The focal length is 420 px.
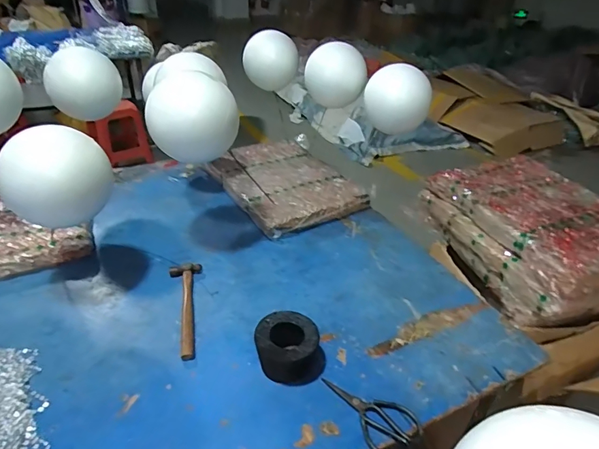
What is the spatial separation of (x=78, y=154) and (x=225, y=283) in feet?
1.387

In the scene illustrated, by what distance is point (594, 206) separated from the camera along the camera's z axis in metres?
1.119

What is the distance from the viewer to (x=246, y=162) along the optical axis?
4.855ft

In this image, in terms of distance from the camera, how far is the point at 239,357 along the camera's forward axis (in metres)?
0.824

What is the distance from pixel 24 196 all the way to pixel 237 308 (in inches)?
18.78

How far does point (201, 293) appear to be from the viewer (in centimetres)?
97.0

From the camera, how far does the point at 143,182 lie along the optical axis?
57.27 inches

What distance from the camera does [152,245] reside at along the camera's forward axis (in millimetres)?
1138

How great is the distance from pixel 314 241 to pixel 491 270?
46.2cm

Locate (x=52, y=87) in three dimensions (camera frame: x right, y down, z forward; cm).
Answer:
(-67.9, -37.6, 115.8)

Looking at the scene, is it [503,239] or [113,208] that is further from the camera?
[113,208]

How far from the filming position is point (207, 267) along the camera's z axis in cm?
106.4

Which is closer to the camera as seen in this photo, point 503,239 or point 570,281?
point 570,281

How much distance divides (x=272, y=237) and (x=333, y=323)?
334 millimetres

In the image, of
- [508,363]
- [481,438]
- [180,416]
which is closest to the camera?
[481,438]

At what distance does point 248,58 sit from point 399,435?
133.0 cm

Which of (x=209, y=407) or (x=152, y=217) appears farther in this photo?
(x=152, y=217)

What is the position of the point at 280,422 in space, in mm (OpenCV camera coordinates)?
(-32, 333, 709)

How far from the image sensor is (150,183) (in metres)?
1.451

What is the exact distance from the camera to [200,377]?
30.69 inches

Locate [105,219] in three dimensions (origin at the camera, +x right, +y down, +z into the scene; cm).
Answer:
(-55.5, -1.5, 121.1)

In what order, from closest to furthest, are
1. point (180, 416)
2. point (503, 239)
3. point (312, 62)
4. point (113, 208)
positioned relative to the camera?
point (180, 416) < point (503, 239) < point (113, 208) < point (312, 62)

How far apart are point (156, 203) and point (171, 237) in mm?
207
